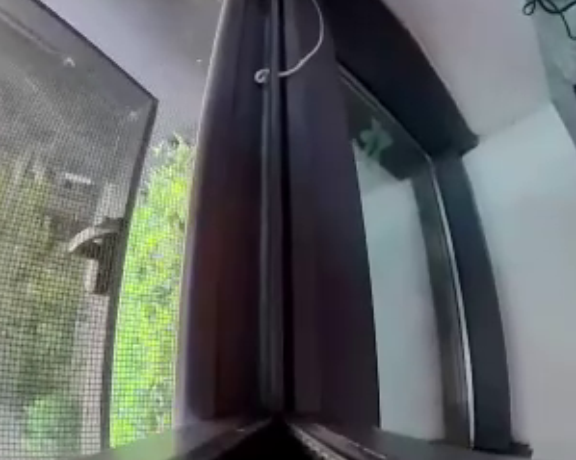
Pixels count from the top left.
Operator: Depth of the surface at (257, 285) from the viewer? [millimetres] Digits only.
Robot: 119
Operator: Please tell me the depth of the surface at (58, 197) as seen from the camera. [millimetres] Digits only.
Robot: 370
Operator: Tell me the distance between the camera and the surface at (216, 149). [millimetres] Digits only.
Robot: 136
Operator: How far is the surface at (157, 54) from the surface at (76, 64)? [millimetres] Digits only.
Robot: 166
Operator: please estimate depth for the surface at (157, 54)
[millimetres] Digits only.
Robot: 530
